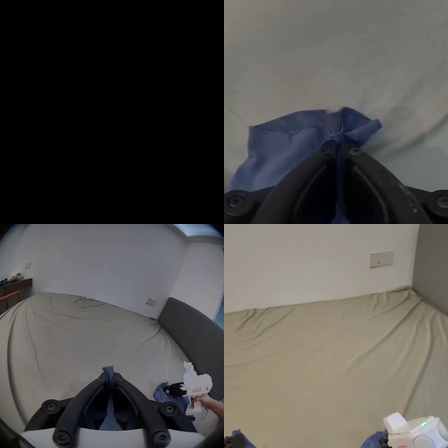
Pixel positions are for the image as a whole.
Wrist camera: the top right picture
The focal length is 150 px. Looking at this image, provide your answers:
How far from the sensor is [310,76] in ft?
0.485

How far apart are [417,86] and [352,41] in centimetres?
9.0

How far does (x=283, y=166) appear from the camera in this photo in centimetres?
12.0

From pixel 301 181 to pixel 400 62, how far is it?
0.141 metres

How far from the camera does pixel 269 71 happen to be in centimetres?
15.8

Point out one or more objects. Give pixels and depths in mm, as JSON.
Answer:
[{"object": "blue short-sleeved shirt", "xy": [294, 147], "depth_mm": 123}]

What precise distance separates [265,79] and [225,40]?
16.7 cm

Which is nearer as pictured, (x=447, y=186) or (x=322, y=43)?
(x=447, y=186)

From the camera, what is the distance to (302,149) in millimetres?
122

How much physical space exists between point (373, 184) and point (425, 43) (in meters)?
0.168

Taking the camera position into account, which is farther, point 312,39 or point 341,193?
point 312,39

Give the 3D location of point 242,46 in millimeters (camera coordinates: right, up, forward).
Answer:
(-154, 97, 186)

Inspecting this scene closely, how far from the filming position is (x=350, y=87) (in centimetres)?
13.8

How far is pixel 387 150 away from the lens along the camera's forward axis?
4.58 inches

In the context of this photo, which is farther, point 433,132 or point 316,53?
point 316,53

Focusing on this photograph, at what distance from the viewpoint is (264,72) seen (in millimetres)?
159

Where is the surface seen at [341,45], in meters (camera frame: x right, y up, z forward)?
(0.006, 0.078, 0.156)

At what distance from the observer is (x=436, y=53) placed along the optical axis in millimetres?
135
